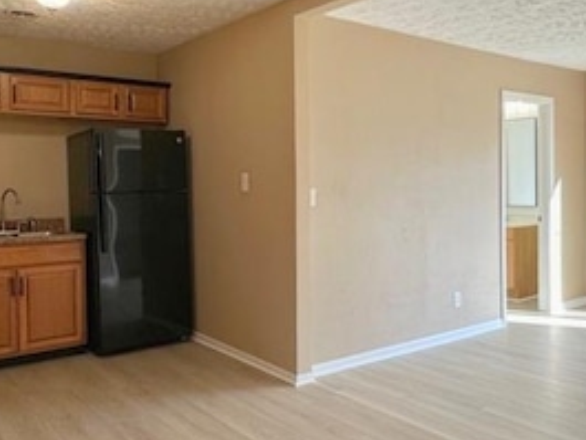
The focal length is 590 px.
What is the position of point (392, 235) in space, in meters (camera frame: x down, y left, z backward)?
(0.11, -0.79, -4.48)

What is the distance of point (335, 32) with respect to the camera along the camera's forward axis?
409 cm

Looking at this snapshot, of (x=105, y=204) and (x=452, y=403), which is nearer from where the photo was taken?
(x=452, y=403)

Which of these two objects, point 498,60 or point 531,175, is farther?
point 531,175

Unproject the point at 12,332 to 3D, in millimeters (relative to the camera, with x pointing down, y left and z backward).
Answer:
(804, 1994, -4547)

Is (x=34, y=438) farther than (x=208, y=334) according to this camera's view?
No

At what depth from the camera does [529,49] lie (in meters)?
5.01

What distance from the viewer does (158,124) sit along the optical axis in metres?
5.40

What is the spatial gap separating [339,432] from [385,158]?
6.85 ft

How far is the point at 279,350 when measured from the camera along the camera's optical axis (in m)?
4.09

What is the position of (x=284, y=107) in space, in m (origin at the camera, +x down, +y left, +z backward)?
(-0.76, 0.03, -3.92)

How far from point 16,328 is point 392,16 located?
3513 millimetres

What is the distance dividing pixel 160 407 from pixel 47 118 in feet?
9.10

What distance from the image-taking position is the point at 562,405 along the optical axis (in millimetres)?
3343

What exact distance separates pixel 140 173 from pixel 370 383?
2394mm

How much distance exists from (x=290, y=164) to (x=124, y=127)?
2007mm

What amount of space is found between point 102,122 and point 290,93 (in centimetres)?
215

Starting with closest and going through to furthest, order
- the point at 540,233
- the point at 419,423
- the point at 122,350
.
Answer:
1. the point at 419,423
2. the point at 122,350
3. the point at 540,233

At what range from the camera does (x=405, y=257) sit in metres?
4.56

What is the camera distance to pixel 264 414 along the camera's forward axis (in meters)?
3.45

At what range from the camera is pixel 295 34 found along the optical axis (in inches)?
150

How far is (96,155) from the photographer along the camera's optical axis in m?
4.60

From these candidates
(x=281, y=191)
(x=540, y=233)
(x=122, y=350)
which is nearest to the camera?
(x=281, y=191)
